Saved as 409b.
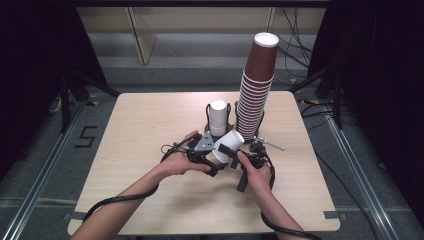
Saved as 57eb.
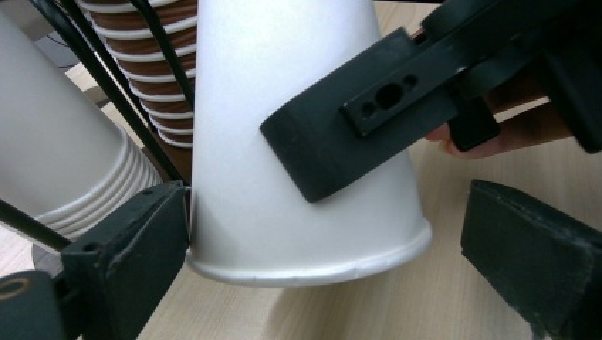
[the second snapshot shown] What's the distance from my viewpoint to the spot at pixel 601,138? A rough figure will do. About 3 in
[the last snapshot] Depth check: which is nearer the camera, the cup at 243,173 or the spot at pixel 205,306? The cup at 243,173
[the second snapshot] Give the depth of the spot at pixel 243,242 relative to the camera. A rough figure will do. About 3 in
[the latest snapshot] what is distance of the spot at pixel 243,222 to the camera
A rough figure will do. About 3 in
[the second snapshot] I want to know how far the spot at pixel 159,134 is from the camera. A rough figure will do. About 9 in
